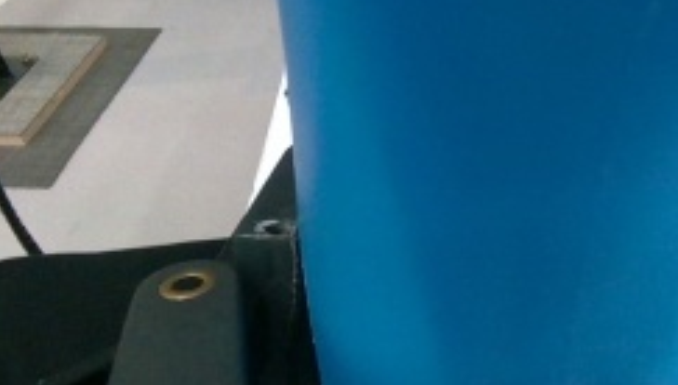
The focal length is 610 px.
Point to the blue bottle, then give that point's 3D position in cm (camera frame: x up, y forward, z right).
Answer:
(534, 90), at (0.8, 4.5, 1.5)

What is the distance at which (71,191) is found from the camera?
1257 mm

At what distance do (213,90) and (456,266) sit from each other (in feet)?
4.828

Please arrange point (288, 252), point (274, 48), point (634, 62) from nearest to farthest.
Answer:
point (634, 62), point (288, 252), point (274, 48)

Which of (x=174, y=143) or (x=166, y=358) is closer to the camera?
(x=166, y=358)

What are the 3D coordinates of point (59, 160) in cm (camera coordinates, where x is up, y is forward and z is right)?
(7.0, 133.3, -56.3)

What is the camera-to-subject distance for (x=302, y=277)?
0.275ft

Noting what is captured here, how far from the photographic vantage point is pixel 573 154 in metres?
0.047

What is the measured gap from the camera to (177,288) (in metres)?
0.080

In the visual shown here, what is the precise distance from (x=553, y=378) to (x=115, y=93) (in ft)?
5.118

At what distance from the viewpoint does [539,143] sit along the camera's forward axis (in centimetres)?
4.7

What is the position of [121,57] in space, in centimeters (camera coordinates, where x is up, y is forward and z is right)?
(34.9, 161.9, -54.8)

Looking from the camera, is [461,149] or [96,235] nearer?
[461,149]

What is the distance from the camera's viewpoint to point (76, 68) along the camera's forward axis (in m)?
1.556

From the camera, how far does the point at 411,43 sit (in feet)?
0.151

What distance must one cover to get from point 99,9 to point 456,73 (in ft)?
6.460

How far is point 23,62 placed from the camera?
1.594 metres

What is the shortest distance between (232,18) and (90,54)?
0.373m
